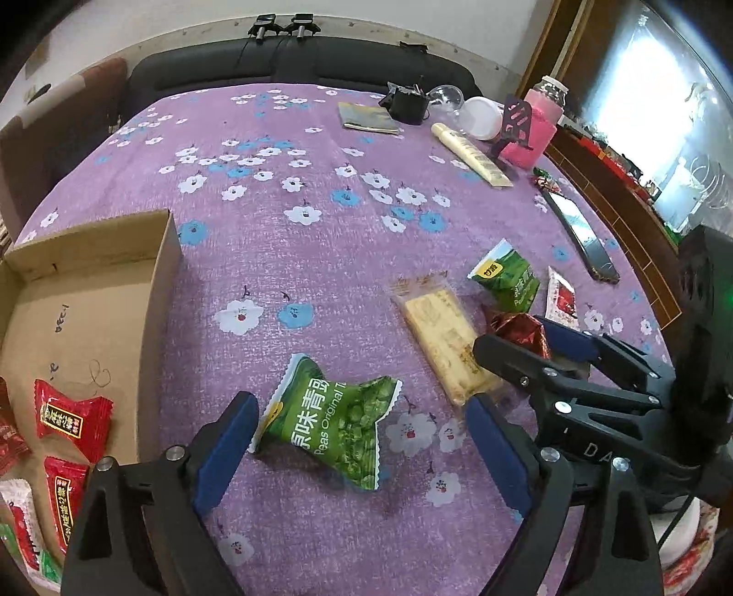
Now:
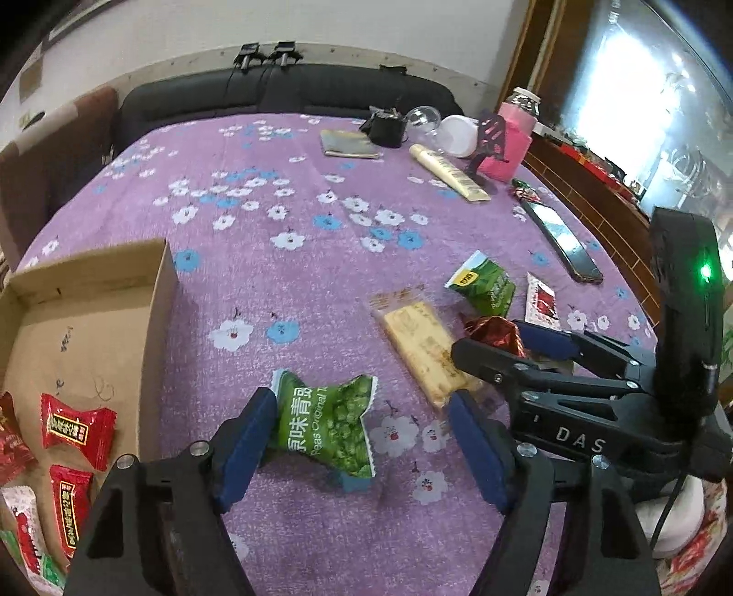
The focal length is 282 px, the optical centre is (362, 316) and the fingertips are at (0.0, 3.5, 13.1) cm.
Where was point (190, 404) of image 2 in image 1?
[193, 392]
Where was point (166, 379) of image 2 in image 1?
[166, 365]
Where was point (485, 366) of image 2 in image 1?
[510, 366]
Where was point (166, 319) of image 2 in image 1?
[167, 298]
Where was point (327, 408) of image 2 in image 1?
[341, 407]
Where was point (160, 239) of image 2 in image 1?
[163, 210]
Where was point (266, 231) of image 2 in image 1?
[280, 203]
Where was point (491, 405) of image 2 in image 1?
[507, 405]
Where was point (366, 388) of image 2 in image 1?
[387, 392]
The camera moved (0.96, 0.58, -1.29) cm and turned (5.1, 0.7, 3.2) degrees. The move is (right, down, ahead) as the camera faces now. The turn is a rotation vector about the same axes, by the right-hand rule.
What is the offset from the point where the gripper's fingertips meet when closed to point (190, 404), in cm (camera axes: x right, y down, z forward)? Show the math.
Same point in image 1: (193, 392)
Lens distortion: too large to triangulate
Depth by eye ≈ 12.7 cm
Right of the camera ≈ -9.3 cm
Down from the camera ≈ 4.8 cm
From the fingertips = (right, down, depth) - fingertips = (-9.3, 4.8, 12.7) - (0.0, 3.5, 13.1) = (-9.3, 1.3, -0.4) cm
Between the fingers? no
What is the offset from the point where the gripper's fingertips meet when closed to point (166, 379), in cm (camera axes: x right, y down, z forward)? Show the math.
Same point in image 1: (166, 365)
Lens distortion: too large to triangulate
Depth by eye ≈ 13.1 cm
Right of the camera ≈ -11.3 cm
Down from the camera ≈ 3.7 cm
From the fingertips = (right, down, depth) - fingertips = (-11.3, 3.7, 13.1) - (0.0, 3.5, 13.1) = (-11.3, 0.2, 0.0) cm
Between the fingers? no
